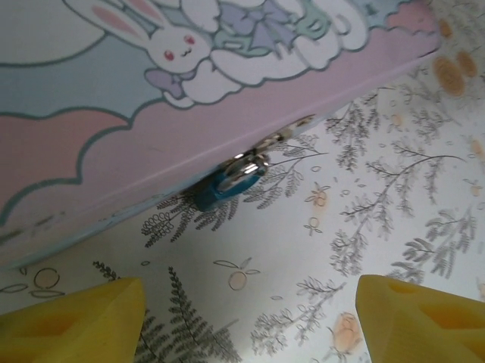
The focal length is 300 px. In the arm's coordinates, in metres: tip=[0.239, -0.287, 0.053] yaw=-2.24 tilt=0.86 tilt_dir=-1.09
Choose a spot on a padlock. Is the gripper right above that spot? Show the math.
Padlock: pixel (227, 181)
Where the gripper would land: (212, 287)
Gap right in the image ≈ -0.008 m (as if seen from straight overhead; perspective puts the point's pixel right of the landing spot)
Gap up in the image ≈ 0.036 m
Image right, in the arm's axes = (cos(yaw), sin(yaw)) = (cos(-2.24), sin(-2.24)) = (-0.620, -0.784)
Image up, in the arm's axes = (-sin(yaw), cos(yaw)) = (0.784, -0.620)
Move = gap right × image right + gap up × image up = -0.008 × (-0.620, -0.784) + 0.036 × (0.784, -0.620) = (0.033, -0.016) m
Target = tip + move = (0.239, -0.287) + (0.033, -0.016) = (0.272, -0.303) m
Length of the move = √(0.033² + (-0.016)²) = 0.037 m
Lined up (within 0.02 m)? 0.037 ≥ 0.02, so no
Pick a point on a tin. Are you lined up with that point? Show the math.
Tin: pixel (114, 151)
Where the gripper would land: (212, 287)
Gap right in the image ≈ -0.044 m
Gap up in the image ≈ 0.025 m
Image right, in the arm's axes = (cos(yaw), sin(yaw)) = (cos(-2.24), sin(-2.24)) = (-0.620, -0.784)
Image up, in the arm's axes = (-sin(yaw), cos(yaw)) = (0.784, -0.620)
Move = gap right × image right + gap up × image up = -0.044 × (-0.620, -0.784) + 0.025 × (0.784, -0.620) = (0.047, 0.019) m
Target = tip + move = (0.239, -0.287) + (0.047, 0.019) = (0.286, -0.268) m
Length of the move = √(0.047² + 0.019²) = 0.051 m
Lined up (within 0.02 m)? 0.051 ≥ 0.02, so no
